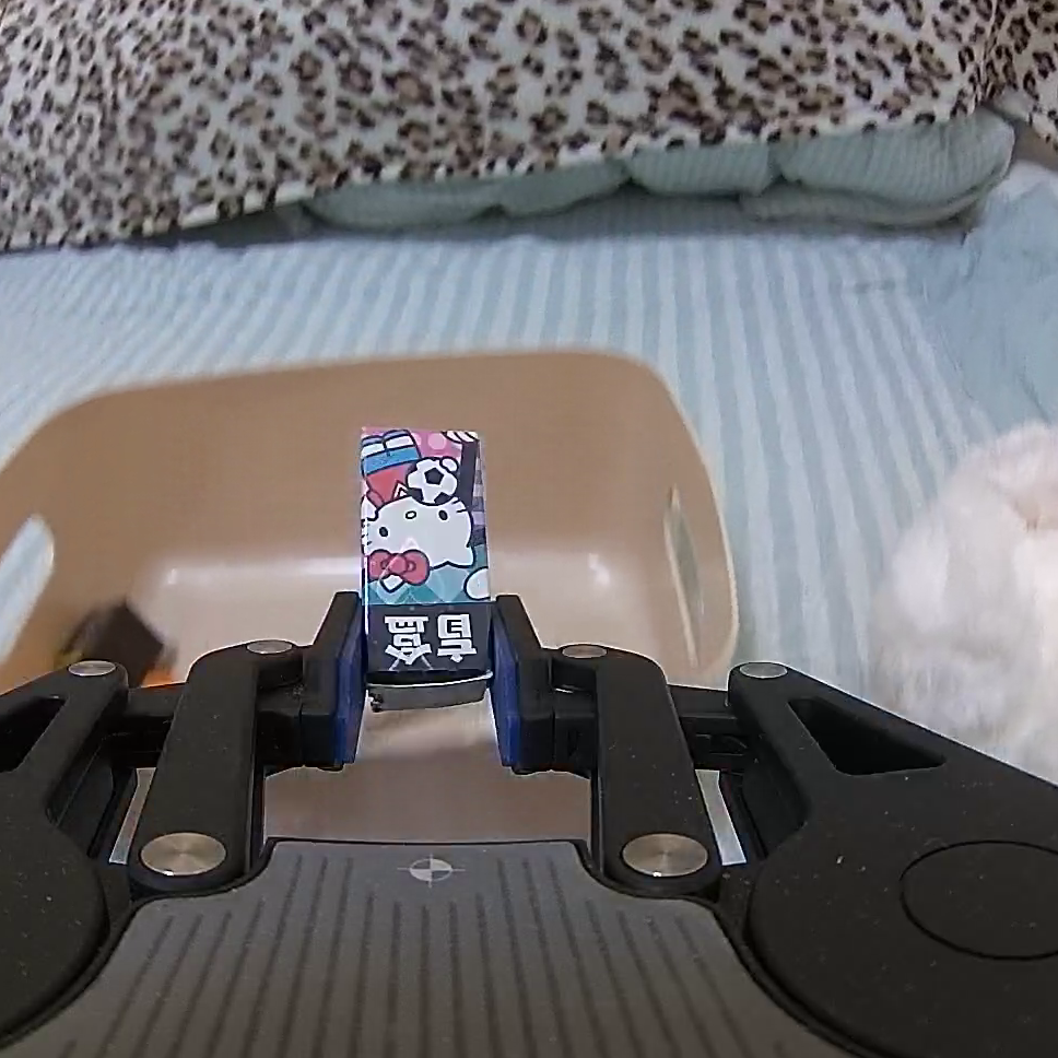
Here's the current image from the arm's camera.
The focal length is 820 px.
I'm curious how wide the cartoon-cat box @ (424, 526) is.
2.1 cm

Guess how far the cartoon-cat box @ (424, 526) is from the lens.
13.4 cm

